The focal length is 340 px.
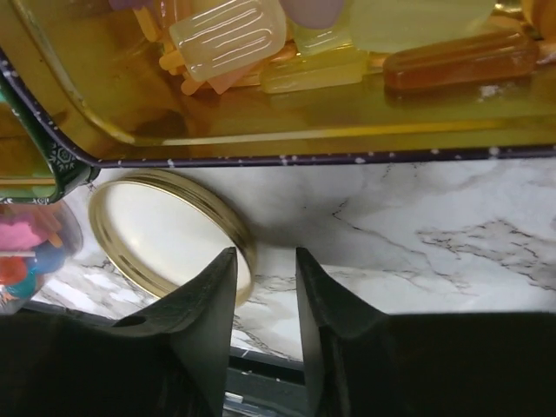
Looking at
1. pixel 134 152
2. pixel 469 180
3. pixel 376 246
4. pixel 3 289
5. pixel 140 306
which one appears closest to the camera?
pixel 134 152

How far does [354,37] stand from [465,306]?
4.65 inches

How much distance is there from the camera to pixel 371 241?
13.4 cm

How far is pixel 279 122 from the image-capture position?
0.068m

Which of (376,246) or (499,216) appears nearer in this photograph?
(499,216)

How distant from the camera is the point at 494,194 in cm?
10.7

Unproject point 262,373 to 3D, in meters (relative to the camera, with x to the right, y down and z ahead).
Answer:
(-0.012, 0.116, 0.240)

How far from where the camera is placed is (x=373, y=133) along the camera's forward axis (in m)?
0.055

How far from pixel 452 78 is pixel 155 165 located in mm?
60

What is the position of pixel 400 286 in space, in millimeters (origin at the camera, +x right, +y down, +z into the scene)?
(51, 32, 145)

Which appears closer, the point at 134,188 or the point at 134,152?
the point at 134,152

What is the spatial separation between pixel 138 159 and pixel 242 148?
21 millimetres

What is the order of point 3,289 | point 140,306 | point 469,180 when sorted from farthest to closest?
1. point 140,306
2. point 3,289
3. point 469,180

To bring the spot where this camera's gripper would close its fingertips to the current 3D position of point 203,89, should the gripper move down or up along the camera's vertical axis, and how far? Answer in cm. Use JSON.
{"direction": "up", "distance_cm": 5.4}

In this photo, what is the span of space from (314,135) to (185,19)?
5.0 centimetres

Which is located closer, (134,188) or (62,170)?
(62,170)

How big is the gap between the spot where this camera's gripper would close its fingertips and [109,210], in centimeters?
8.4

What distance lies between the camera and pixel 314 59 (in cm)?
8.3

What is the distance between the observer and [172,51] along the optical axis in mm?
89

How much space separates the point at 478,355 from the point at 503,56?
60mm

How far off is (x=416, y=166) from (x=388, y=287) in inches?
2.41

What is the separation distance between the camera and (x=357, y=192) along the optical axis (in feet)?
0.401

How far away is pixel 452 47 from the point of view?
7.0 cm

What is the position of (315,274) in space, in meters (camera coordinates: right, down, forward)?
(0.011, 0.020, 0.108)

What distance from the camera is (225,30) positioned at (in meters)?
0.082

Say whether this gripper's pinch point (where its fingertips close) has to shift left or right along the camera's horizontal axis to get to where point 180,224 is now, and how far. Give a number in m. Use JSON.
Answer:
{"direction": "left", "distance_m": 0.041}

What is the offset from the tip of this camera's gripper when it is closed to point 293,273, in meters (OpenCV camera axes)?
(0.012, 0.010, 0.012)
